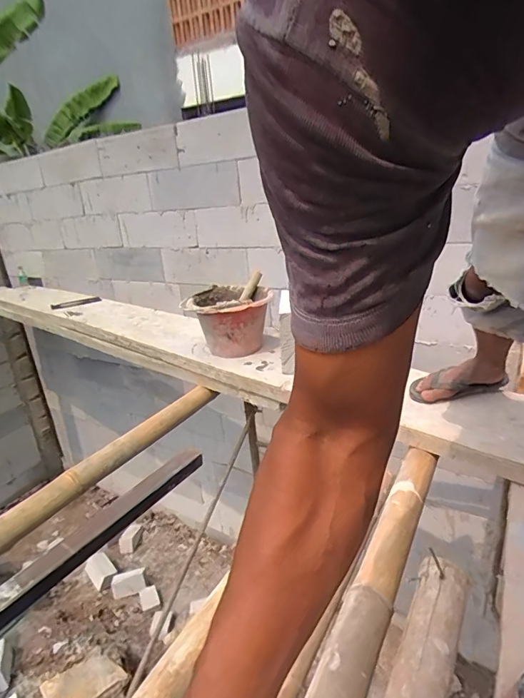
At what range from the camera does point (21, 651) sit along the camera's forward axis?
2182 millimetres

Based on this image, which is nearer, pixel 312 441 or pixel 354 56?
pixel 354 56

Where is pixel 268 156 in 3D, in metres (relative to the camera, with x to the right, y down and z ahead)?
(0.003, -0.095, 0.206)

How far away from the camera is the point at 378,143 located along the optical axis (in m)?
0.174

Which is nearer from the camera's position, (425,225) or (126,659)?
(425,225)

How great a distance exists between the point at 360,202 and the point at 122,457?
3.895 ft

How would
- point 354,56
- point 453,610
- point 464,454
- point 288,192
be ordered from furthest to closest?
point 464,454
point 453,610
point 288,192
point 354,56

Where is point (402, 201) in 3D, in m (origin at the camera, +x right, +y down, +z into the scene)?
(0.066, -0.069, 0.196)

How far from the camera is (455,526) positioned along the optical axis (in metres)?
2.178

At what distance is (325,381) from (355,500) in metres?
0.095

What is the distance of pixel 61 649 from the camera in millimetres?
2236

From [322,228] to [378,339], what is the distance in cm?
6.9

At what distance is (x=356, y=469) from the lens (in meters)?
0.289

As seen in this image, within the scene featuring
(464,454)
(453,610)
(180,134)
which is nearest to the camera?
(453,610)

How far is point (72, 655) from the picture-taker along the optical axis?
86.23 inches

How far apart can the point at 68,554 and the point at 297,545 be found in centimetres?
83.4

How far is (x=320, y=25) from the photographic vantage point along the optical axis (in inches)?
6.28

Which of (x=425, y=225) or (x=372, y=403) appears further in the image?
(x=372, y=403)

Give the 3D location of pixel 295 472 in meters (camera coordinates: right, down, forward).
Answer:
(0.023, 0.085, 0.286)

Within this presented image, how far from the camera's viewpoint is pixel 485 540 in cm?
207.5

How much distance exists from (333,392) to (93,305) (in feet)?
7.603

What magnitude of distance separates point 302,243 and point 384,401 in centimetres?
12.6

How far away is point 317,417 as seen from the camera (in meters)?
0.280
